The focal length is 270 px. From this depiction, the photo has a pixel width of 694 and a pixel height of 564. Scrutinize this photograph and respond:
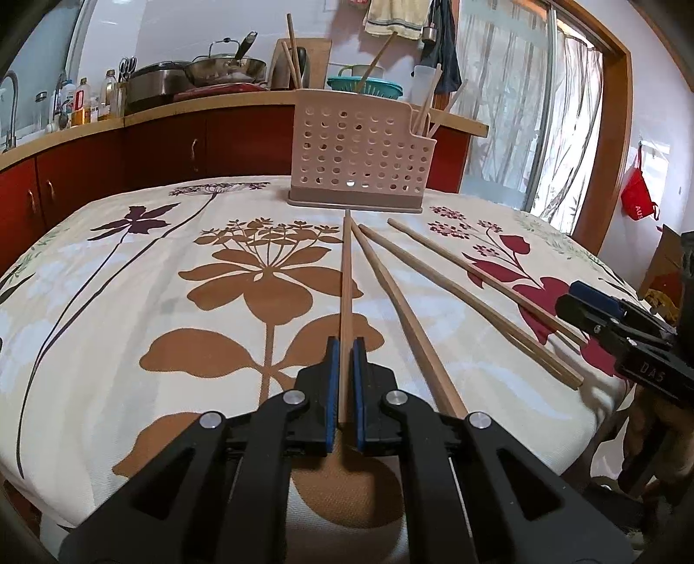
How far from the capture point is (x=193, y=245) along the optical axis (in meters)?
0.21

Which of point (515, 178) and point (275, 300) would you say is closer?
point (275, 300)

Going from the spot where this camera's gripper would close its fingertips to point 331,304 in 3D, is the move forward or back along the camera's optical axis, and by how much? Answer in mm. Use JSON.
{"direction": "forward", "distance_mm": 32}

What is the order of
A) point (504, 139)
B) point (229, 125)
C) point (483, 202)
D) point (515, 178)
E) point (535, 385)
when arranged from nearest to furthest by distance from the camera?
point (535, 385) → point (483, 202) → point (229, 125) → point (504, 139) → point (515, 178)

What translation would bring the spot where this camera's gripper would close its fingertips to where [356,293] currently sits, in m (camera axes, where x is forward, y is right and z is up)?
(0.047, 0.007, 0.026)

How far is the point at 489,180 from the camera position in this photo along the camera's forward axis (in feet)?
4.53

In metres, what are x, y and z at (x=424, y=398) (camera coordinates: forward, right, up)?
(0.111, 0.036, -0.055)

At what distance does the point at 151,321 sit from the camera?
126 mm

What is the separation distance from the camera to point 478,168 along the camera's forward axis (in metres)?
1.36

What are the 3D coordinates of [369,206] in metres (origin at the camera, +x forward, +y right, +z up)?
(0.331, 0.030, 0.094)

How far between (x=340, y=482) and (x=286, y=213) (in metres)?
0.27

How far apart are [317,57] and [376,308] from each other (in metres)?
1.21

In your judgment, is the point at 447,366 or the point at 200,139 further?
the point at 200,139

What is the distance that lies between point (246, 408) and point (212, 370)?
0.03m

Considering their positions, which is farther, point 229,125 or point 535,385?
point 229,125

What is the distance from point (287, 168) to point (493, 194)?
1.33 meters

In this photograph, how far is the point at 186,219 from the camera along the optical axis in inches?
10.06

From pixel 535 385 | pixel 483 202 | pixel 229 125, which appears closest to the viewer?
pixel 535 385

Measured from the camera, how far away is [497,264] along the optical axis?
0.25m

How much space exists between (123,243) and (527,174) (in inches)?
72.59

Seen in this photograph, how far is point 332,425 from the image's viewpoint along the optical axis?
0.223 ft

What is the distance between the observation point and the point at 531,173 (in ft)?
4.04

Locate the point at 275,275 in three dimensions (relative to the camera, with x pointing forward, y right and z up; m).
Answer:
(0.185, -0.050, 0.003)

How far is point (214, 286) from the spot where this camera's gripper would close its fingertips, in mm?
99

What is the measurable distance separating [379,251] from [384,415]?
177mm

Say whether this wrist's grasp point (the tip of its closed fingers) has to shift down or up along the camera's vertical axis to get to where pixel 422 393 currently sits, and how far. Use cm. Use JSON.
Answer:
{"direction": "down", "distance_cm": 1.8}

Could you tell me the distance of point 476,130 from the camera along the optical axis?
561 mm
